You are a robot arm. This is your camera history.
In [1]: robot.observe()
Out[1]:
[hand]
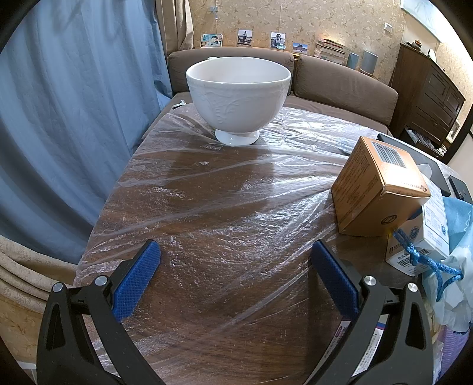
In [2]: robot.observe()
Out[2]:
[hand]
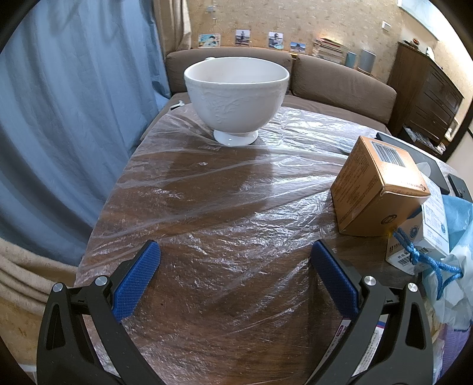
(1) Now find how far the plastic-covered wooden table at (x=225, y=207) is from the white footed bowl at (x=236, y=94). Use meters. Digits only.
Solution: 0.082
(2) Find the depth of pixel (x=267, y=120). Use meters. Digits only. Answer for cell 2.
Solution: 0.145
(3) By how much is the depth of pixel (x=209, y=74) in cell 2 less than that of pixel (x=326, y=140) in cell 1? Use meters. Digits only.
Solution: 0.032
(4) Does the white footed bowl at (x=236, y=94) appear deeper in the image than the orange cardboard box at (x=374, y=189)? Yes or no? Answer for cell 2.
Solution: Yes.
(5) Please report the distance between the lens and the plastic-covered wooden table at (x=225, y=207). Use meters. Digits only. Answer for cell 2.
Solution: 0.137
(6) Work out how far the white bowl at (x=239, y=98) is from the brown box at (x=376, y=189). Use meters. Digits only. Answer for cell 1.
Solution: 0.105
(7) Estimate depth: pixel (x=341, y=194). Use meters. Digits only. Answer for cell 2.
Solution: 0.126
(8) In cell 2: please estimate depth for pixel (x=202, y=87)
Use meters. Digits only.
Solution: 0.111
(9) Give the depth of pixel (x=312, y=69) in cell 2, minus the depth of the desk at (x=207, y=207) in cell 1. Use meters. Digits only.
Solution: 0.918
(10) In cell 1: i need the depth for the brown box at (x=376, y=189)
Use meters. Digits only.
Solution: 0.083
